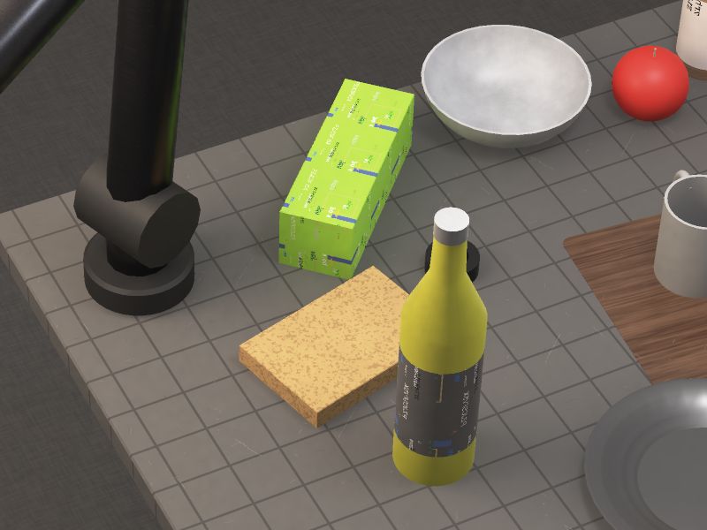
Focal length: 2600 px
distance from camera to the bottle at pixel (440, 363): 2.27 m
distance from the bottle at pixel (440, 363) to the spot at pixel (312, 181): 0.36 m
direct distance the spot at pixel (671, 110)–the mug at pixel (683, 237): 0.25 m
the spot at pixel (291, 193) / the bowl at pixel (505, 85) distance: 0.34 m
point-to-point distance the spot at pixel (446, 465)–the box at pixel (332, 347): 0.18 m
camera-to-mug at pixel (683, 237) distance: 2.52 m
